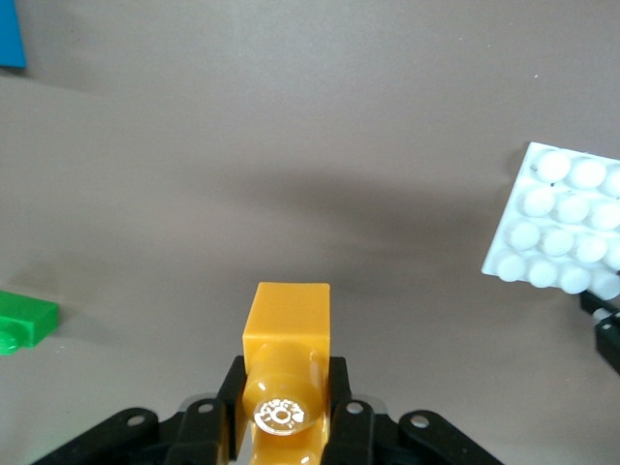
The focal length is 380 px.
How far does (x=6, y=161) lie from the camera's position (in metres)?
0.34

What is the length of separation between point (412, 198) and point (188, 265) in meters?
0.23

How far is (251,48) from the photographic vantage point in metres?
0.30

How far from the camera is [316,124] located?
0.32 metres

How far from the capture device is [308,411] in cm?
12.1

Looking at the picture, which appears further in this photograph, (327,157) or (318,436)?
(327,157)

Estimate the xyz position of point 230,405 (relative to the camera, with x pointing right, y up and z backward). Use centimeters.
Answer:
(-2.8, -5.6, -12.4)

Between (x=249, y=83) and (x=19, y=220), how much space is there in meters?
0.26

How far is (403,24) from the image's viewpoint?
0.29m

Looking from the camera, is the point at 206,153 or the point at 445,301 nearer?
the point at 206,153

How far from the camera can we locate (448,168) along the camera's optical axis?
0.33 m

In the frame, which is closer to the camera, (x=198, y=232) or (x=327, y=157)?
(x=327, y=157)

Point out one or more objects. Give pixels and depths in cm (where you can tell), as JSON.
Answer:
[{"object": "green brick", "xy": [24, 322], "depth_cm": 35.4}, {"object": "block", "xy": [286, 333], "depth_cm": 13.4}, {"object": "blue brick", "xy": [12, 34]}]

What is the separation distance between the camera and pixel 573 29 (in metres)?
0.29

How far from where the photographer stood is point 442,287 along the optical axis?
373mm

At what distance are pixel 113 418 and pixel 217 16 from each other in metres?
0.29

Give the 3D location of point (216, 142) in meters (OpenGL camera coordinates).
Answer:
(-0.085, 0.082, -0.329)

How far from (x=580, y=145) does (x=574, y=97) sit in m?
0.04
